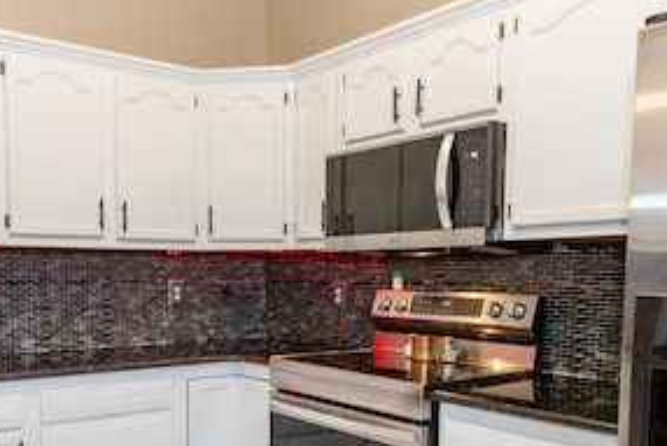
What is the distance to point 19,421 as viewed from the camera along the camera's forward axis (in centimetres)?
229

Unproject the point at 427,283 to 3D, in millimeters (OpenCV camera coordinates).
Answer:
(366, 264, 2863)

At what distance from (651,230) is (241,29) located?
9.48ft

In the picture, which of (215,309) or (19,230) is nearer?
(19,230)

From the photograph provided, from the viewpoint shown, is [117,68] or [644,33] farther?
[117,68]

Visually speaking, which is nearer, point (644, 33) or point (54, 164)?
point (644, 33)

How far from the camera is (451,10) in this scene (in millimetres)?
2556

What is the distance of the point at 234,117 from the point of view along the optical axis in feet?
10.6

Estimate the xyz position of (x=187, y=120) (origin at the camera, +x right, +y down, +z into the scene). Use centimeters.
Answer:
(-69, -46, 317)

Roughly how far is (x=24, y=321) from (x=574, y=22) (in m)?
2.36

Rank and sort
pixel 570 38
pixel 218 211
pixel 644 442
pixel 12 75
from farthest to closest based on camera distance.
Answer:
pixel 218 211 → pixel 12 75 → pixel 570 38 → pixel 644 442

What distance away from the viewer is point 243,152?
3215 millimetres

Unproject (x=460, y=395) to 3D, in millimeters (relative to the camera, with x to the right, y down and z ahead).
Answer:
(365, 520, 2039)

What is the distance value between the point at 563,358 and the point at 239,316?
1740 mm

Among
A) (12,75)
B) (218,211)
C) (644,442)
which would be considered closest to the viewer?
(644,442)

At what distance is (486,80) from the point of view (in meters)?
2.43

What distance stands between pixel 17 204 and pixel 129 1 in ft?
4.36

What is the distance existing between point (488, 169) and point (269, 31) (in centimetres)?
210

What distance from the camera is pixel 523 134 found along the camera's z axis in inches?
91.1

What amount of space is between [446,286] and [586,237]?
28.7 inches

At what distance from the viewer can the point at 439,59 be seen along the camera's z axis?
257 centimetres

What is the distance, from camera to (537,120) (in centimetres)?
228

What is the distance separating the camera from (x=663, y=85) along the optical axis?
5.16 feet
